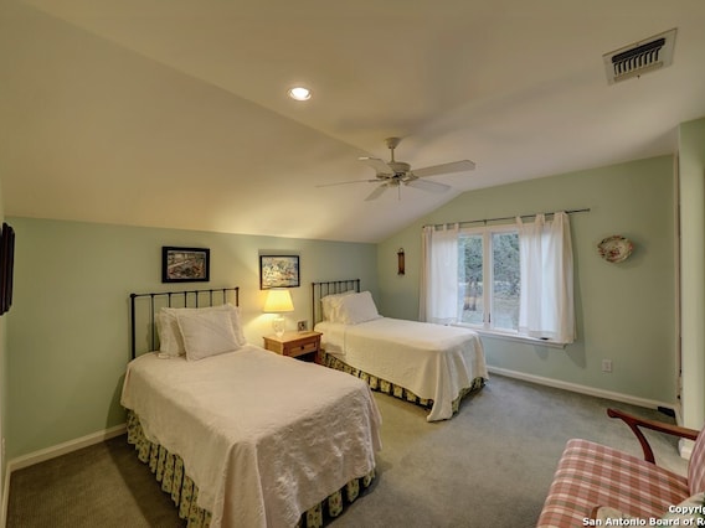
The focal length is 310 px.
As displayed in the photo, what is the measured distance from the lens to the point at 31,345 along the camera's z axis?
7.87 ft

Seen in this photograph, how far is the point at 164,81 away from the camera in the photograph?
1.75 meters

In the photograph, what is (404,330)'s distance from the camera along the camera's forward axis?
3.80 metres

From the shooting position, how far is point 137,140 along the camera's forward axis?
2101 millimetres

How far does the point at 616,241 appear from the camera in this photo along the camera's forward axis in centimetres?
332

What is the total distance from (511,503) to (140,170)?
3.42m

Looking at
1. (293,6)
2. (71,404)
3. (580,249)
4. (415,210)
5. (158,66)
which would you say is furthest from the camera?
(415,210)

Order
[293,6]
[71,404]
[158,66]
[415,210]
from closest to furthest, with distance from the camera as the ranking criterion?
[293,6]
[158,66]
[71,404]
[415,210]

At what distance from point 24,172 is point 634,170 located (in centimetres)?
523

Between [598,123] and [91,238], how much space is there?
13.7 ft

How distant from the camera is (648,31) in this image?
143 cm

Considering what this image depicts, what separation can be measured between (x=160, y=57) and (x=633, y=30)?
7.40 ft

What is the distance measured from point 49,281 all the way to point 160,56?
203 cm

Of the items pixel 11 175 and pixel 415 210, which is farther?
pixel 415 210

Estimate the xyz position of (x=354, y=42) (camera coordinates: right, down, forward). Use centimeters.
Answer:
(1, -104, 148)

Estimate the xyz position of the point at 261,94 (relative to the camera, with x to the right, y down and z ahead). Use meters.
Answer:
(-0.56, -1.04, 1.93)

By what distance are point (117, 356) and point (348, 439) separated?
7.27 ft

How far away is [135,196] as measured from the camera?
8.46 ft

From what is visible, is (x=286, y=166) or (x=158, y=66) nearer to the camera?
(x=158, y=66)

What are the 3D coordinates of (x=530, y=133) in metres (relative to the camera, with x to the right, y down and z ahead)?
(1.44, -1.06, 2.53)

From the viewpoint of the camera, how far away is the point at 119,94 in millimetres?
1789

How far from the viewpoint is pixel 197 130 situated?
2162 millimetres

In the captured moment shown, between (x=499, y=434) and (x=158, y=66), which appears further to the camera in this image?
(x=499, y=434)
